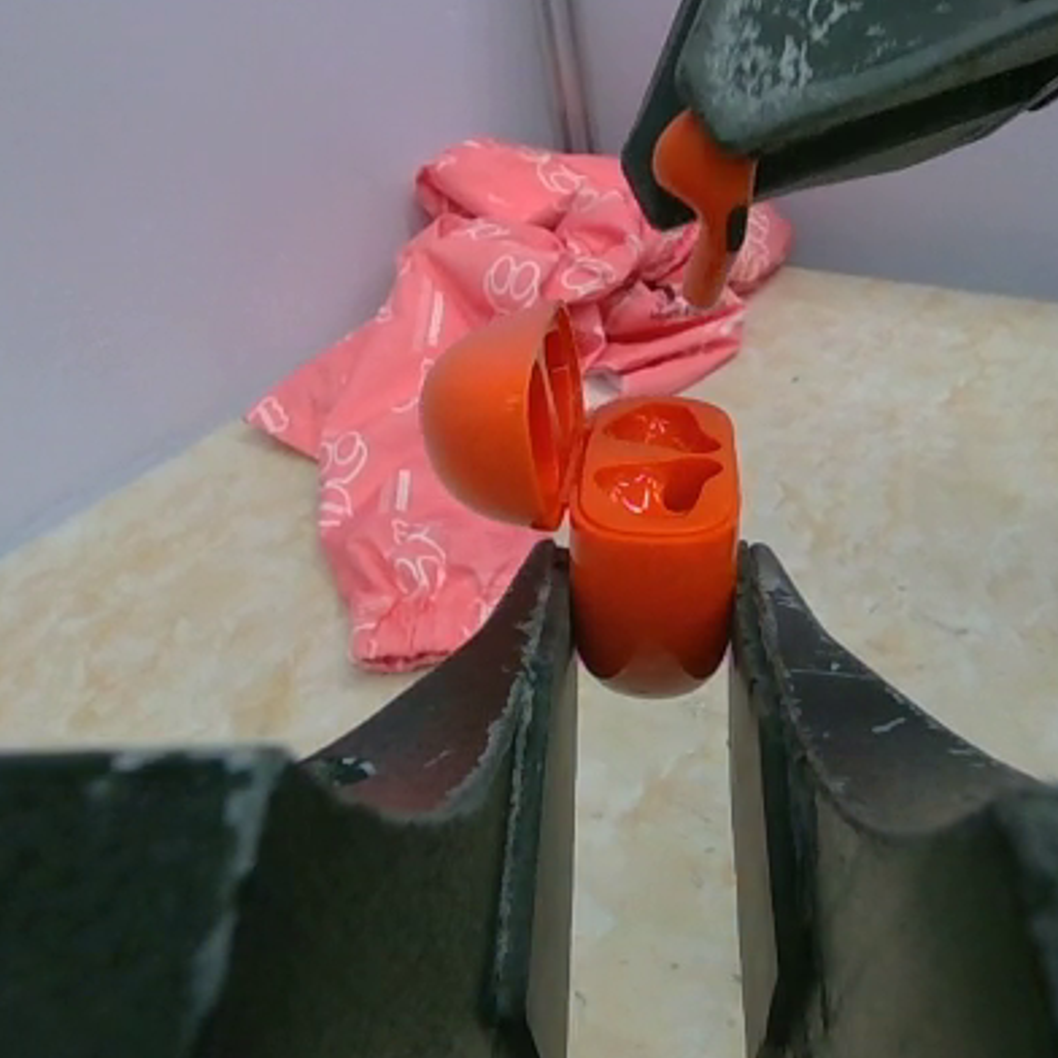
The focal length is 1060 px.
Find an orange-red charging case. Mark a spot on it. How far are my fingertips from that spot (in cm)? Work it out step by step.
Where the fingertips would meet: at (660, 572), depth ≈ 14.9 cm
Orange-red charging case: at (643, 481), depth ≈ 12.6 cm
Forward = object depth − fingertip depth = 12.6 − 14.9 = -2.3 cm
Right of the fingertips ≈ -0.2 cm
Down from the fingertips ≈ -1.4 cm
Distance = √(forward² + right² + down²) = √((-2.3)² + (-0.2)² + (-1.4)²) = 2.7 cm
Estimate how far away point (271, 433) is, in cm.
70.0
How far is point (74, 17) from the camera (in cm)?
60.9
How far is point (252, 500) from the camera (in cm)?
65.0
